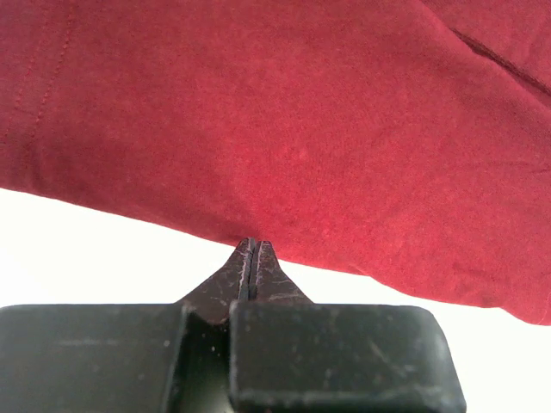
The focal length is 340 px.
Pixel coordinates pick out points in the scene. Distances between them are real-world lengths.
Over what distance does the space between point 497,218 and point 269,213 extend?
0.146 m

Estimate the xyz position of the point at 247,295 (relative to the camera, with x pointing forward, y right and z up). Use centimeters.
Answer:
(8.8, -0.6, -2.2)

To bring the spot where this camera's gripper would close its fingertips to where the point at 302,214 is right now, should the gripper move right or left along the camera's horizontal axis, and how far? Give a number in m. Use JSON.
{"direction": "right", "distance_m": 0.021}

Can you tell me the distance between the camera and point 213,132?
0.144m

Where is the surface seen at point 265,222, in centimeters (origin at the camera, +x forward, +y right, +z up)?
(15.7, -0.2, -0.6)

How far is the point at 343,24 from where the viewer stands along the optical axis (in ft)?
0.459

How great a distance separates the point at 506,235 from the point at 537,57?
3.99 inches

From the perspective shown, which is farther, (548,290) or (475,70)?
(548,290)

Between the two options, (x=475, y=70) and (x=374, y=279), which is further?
(x=374, y=279)

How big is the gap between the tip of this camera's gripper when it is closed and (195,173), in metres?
0.042

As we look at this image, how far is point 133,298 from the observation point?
0.176 m

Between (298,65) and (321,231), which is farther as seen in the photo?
(321,231)

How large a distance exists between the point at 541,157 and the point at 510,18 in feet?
0.267

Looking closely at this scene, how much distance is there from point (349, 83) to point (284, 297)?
0.353 ft

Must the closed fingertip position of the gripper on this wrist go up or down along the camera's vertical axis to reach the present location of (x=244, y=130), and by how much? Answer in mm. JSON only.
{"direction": "up", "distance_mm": 51}

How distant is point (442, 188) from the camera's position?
187 millimetres

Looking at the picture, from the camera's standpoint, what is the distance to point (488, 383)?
310mm

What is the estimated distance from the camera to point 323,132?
15.4cm

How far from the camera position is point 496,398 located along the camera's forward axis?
12.82 inches

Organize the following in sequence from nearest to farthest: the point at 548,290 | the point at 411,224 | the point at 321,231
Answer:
the point at 321,231 < the point at 411,224 < the point at 548,290

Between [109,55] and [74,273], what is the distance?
0.333 feet

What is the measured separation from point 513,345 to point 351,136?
26.7cm

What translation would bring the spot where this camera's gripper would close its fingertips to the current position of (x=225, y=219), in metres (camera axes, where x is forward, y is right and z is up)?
(0.006, -0.015, 0.012)

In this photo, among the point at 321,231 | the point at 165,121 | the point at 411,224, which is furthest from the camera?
the point at 411,224

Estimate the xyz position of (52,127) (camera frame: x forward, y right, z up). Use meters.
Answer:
(0.127, -0.083, 0.031)

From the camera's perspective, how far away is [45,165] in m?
0.133

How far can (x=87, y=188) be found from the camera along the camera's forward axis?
0.140 m
